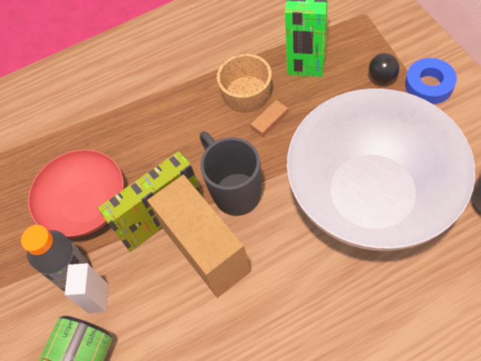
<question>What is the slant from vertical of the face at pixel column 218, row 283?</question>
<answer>About 0°.</answer>
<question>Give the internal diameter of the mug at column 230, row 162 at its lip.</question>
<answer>About 6 cm.</answer>
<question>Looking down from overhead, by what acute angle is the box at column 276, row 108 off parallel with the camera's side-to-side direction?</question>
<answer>About 47°.</answer>
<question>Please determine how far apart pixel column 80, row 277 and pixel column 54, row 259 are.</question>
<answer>About 4 cm.</answer>
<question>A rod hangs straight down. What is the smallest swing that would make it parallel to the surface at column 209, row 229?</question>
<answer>About 90°.</answer>
